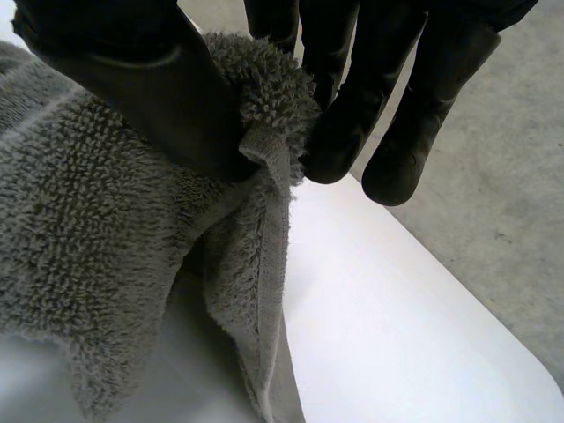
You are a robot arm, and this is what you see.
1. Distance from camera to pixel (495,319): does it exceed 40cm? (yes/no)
yes
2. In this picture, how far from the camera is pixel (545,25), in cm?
49.8cm, roughly.
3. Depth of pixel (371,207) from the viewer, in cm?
Roughly 61.5cm.
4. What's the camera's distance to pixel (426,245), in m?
0.645m, roughly.
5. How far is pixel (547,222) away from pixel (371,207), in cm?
~27.4cm
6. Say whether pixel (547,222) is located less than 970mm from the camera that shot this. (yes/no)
yes
